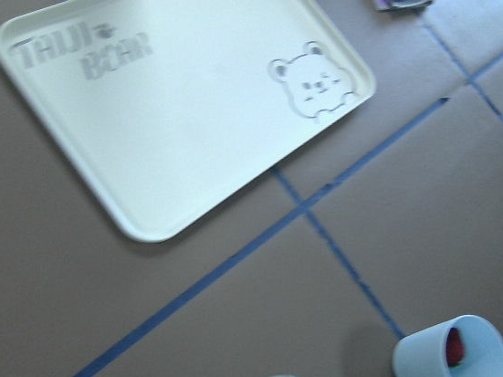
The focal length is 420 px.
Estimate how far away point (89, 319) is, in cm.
34.0
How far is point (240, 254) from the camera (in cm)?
40.1
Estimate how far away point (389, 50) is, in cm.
55.5
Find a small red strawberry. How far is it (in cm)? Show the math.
Position in the image: (455, 346)
Edges: (455, 329), (455, 366)
Span in the image = 366 − 329 = 37 px
True span ≈ 3.6 cm
Distance from the camera = focal length × true span ÷ span in the image = 420 × 3.6 ÷ 37 = 40.9 cm
